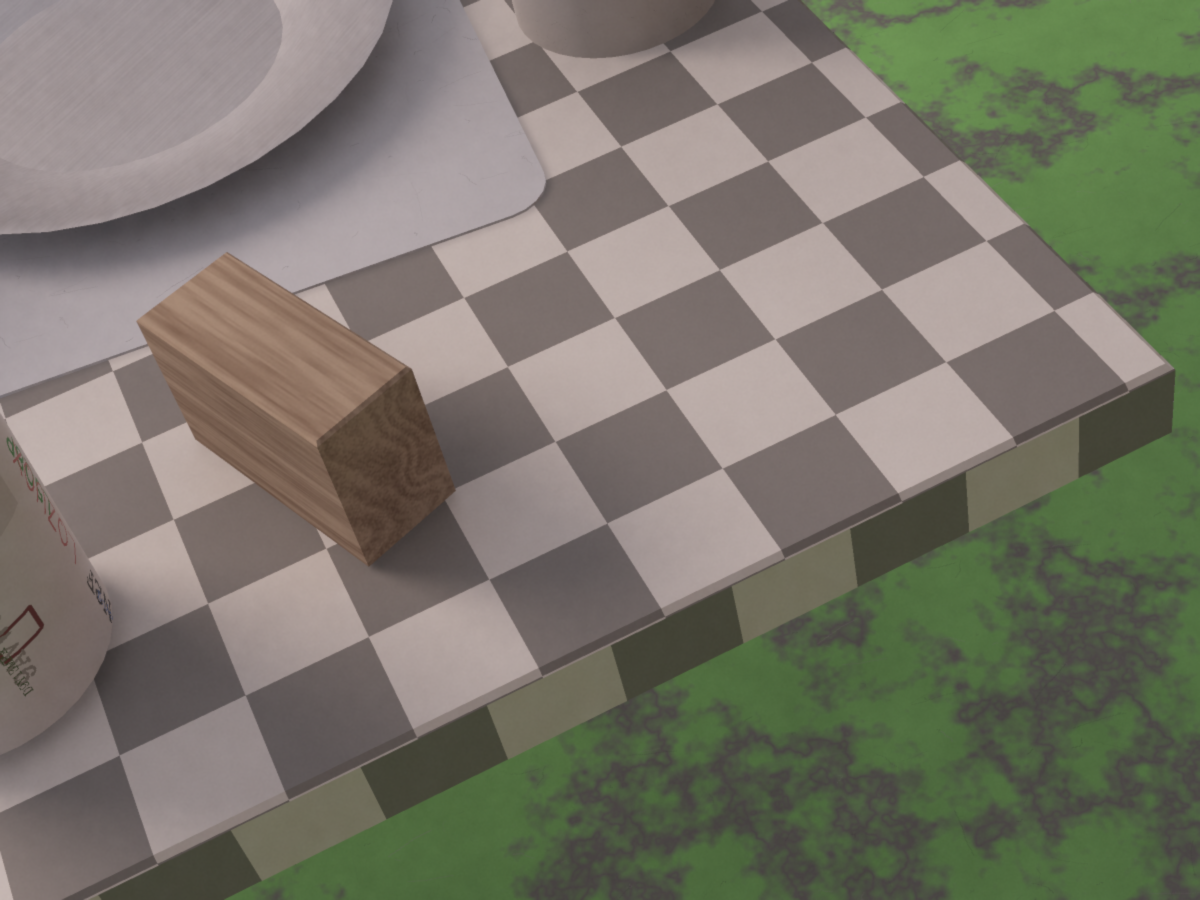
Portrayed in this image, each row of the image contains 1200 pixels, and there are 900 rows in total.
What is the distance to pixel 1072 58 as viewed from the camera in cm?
162.3

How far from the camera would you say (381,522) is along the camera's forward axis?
0.51 meters

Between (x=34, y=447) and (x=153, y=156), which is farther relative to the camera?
(x=153, y=156)

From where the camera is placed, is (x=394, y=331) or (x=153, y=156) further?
(x=153, y=156)

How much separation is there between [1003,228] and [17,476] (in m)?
0.28

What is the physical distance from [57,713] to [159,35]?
0.29m

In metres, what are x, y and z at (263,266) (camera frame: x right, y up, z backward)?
(-0.105, 0.057, -0.603)

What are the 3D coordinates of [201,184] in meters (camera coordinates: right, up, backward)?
(-0.126, 0.084, -0.610)

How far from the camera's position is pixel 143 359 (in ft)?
1.92

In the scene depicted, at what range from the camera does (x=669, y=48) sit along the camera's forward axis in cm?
64.2

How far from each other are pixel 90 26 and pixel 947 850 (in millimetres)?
720

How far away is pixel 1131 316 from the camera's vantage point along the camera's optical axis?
1.42m

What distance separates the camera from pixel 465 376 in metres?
0.56

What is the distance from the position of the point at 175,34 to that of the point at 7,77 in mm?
62

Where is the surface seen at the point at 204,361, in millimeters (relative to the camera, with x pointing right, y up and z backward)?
(-103, 23, -505)

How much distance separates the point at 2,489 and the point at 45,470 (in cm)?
10.9

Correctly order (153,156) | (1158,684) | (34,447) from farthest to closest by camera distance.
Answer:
(1158,684), (153,156), (34,447)

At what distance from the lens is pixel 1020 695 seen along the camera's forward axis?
1222mm

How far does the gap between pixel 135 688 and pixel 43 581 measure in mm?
44

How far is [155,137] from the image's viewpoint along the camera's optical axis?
651 mm

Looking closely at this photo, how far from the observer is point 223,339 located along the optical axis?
50.9cm

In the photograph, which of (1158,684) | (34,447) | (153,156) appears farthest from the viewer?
(1158,684)
